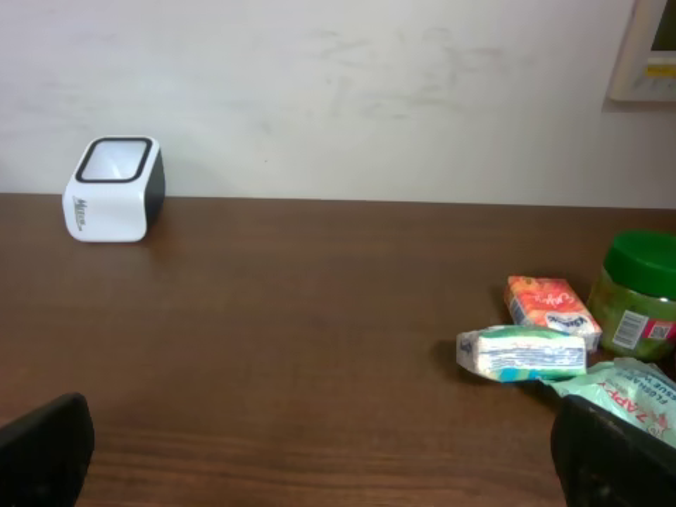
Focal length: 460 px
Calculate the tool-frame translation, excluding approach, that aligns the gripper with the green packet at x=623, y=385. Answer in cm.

right: 19.2 centimetres, down: 12.4 centimetres

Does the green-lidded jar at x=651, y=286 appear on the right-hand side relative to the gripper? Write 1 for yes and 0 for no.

1

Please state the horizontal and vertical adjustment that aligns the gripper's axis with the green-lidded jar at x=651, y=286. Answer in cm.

right: 23.6 centimetres, down: 8.5 centimetres

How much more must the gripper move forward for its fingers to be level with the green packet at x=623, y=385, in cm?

15.5 centimetres

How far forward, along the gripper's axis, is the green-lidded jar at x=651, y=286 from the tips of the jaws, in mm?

212 millimetres

